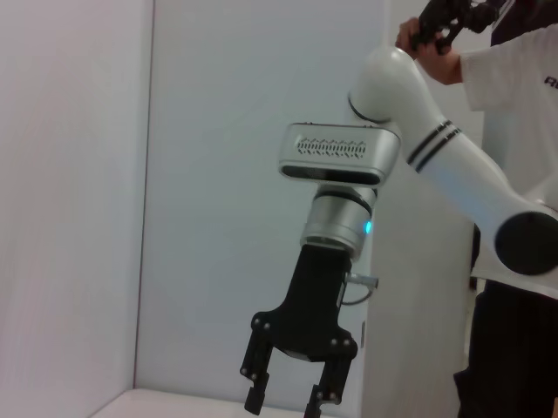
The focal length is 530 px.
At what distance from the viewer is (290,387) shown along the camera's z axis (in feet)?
2.901

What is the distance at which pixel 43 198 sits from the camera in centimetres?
64.2

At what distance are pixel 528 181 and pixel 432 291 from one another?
73.0cm

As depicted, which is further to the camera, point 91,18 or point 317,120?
point 317,120

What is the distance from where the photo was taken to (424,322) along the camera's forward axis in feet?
5.745

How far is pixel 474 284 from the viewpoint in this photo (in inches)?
67.38

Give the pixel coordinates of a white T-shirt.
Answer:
(515,97)

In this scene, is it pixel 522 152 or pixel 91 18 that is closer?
pixel 91 18

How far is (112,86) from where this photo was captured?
769 millimetres

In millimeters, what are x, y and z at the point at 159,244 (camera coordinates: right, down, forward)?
(-194, 57, 905)

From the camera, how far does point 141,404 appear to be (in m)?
0.860

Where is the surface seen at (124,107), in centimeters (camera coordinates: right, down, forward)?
(-22.5, -15.7, 80.9)

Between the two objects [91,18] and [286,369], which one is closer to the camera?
[91,18]

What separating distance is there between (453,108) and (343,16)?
990mm

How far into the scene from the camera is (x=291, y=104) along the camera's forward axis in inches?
32.92

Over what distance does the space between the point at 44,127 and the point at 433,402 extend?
157.4 cm

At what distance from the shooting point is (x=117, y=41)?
772 millimetres

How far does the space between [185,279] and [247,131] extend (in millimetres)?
271
